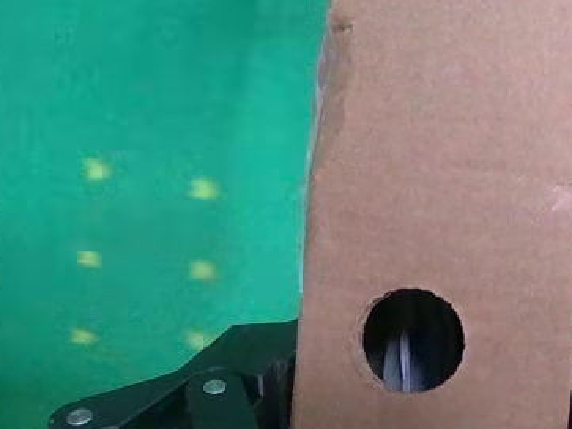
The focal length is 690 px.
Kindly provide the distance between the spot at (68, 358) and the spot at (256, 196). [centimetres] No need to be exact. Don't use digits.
Sixteen centimetres.
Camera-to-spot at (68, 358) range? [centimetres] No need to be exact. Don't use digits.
Forty-four centimetres.
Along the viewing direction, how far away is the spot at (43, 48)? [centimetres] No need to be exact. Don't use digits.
Forty-eight centimetres.
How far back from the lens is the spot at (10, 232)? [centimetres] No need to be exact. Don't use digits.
Forty-six centimetres.
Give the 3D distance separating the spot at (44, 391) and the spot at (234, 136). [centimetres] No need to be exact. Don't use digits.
Twenty centimetres.
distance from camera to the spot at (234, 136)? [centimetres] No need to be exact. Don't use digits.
Forty-eight centimetres.
